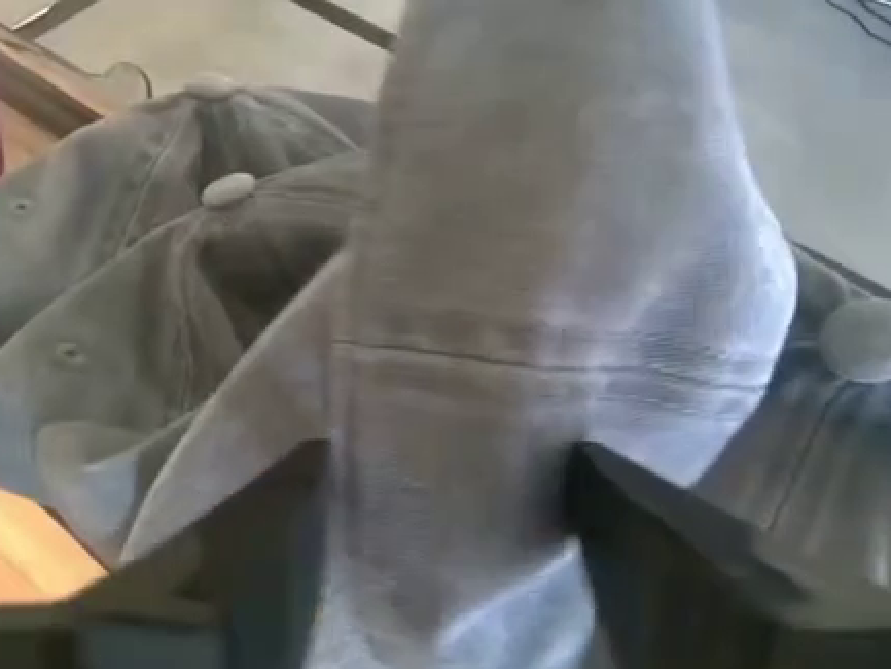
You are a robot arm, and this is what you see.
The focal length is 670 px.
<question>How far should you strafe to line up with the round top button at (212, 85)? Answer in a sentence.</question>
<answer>The lateral shift required before the jaws line up with the round top button at (212, 85) is 7.3 cm to the left.</answer>
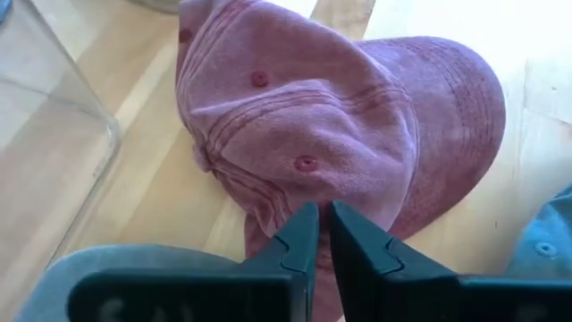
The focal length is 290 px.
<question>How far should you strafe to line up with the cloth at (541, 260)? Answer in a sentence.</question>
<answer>The lateral shift required before the jaws line up with the cloth at (541, 260) is 11.3 cm to the right.</answer>
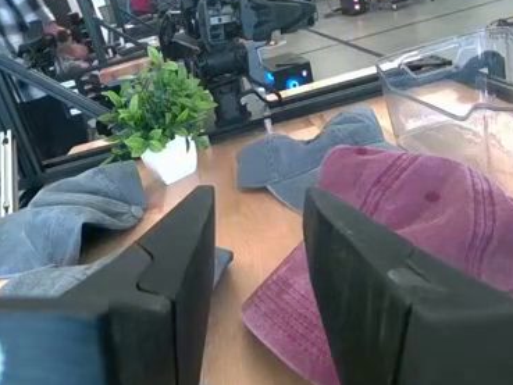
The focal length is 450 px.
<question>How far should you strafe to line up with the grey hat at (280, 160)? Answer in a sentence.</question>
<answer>The lateral shift required before the jaws line up with the grey hat at (280, 160) is 5.8 cm to the right.</answer>
